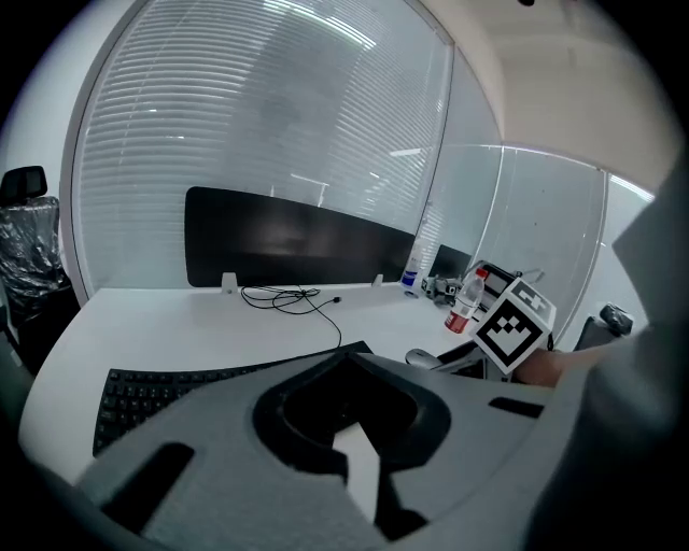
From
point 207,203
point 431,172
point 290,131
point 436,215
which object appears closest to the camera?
point 207,203

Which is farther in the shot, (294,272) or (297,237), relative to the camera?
(294,272)

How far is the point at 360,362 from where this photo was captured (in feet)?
0.293

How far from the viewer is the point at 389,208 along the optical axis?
58.9 cm

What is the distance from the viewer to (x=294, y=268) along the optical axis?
45.5 centimetres

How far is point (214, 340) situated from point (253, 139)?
0.449 meters

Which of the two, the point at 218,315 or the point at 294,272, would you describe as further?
the point at 294,272

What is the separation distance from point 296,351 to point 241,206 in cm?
33.2

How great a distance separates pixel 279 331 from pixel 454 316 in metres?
0.460

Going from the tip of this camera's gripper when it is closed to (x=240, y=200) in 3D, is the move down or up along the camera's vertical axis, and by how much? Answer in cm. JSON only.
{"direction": "up", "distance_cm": 21.8}

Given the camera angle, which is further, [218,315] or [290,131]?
[290,131]

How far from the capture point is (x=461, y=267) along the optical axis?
48.96 inches

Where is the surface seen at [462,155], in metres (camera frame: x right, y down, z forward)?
(0.703, -0.712, 0.709)

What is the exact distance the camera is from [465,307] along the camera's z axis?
1.258 ft

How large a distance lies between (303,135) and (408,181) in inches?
17.50

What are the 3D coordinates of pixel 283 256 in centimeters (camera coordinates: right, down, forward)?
(-16.5, -4.8, 42.3)

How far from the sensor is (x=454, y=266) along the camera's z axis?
1.142 m

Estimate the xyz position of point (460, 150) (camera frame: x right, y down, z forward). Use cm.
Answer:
(67.1, -72.3, 68.2)

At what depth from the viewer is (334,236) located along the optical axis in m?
0.480

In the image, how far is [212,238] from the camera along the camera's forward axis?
1.003ft

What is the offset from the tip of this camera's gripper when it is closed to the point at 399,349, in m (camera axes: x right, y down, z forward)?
(0.122, 0.122, 0.239)

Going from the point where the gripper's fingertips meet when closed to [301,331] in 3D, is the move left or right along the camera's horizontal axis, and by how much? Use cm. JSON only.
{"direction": "left", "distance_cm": 9.9}

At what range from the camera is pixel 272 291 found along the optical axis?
0.438 meters

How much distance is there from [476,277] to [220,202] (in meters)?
0.662

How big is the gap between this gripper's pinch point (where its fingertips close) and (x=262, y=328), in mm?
269

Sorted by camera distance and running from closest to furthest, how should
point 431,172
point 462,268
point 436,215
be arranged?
point 431,172
point 436,215
point 462,268

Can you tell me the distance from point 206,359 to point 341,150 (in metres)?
0.591
